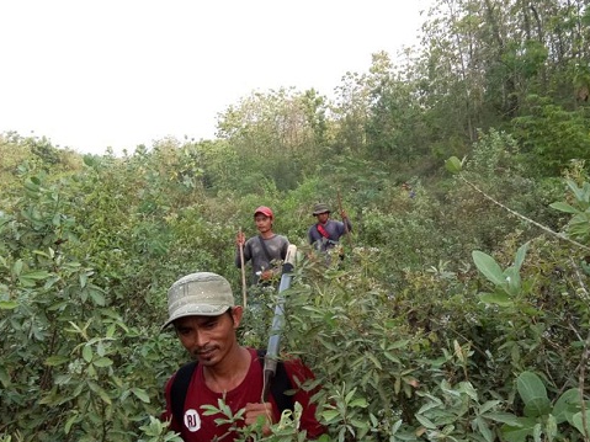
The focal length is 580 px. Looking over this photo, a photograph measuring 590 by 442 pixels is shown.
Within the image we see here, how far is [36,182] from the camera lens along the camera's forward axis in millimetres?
1975

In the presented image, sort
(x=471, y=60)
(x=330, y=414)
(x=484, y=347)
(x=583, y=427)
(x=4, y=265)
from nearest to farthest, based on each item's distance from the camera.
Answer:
(x=583, y=427)
(x=330, y=414)
(x=4, y=265)
(x=484, y=347)
(x=471, y=60)

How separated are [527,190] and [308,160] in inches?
434

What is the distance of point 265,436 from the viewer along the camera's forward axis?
1.46m

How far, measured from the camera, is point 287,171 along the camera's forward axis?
17.5 m

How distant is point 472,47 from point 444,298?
1678 centimetres

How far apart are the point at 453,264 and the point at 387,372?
2.46m

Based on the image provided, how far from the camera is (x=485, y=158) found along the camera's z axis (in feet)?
29.5

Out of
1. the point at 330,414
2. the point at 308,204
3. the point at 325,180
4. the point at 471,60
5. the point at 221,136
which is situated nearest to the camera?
the point at 330,414

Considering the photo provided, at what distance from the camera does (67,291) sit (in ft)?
5.47

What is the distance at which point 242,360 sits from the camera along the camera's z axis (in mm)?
1846

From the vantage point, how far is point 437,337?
187 cm

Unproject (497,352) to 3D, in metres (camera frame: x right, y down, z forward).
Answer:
(0.64, 0.42, 1.80)

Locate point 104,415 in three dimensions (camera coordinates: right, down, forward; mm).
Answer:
(-506, 516, 1553)

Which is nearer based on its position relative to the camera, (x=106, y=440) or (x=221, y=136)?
(x=106, y=440)

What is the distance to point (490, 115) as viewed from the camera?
16046 millimetres

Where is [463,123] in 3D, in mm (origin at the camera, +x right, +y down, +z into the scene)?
(4813, -2774, 16369)

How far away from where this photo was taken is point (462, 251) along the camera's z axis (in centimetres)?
495

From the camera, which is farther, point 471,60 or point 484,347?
point 471,60

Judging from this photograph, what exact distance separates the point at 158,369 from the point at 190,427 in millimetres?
409

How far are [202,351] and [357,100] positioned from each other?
19163 mm

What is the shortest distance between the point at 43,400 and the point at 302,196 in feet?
37.9
